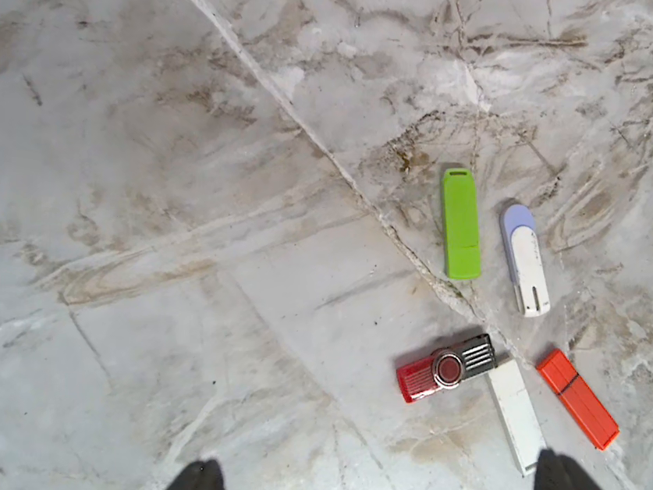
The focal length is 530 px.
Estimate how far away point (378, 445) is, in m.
0.278
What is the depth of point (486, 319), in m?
0.296
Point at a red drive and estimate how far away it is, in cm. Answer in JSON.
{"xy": [461, 361], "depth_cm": 28.0}
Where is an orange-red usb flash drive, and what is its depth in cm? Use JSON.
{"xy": [570, 388], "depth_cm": 29.1}
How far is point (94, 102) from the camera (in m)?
0.277
